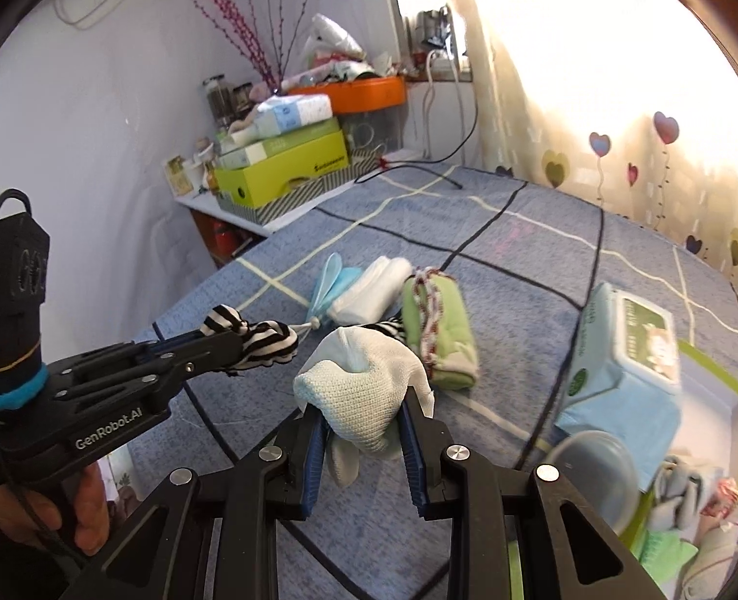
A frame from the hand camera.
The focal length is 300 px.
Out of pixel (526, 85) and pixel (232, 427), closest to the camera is pixel (232, 427).
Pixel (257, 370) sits 263 millimeters from the camera.
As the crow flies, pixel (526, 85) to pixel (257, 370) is 651 millimeters.
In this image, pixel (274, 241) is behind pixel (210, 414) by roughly 201 millimeters.
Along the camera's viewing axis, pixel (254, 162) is 491 millimeters out.
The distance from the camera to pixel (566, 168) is 438 millimeters.
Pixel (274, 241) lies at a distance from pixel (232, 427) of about 292 millimeters.
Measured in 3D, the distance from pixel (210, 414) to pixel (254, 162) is 452 millimeters.
